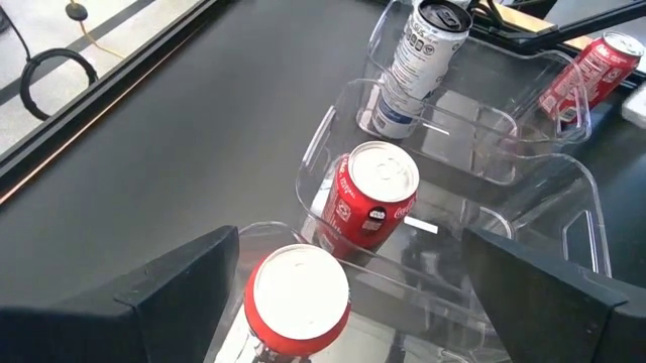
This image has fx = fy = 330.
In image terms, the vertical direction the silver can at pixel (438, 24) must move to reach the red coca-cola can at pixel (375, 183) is down.
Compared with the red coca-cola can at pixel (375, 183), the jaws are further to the left in the image.
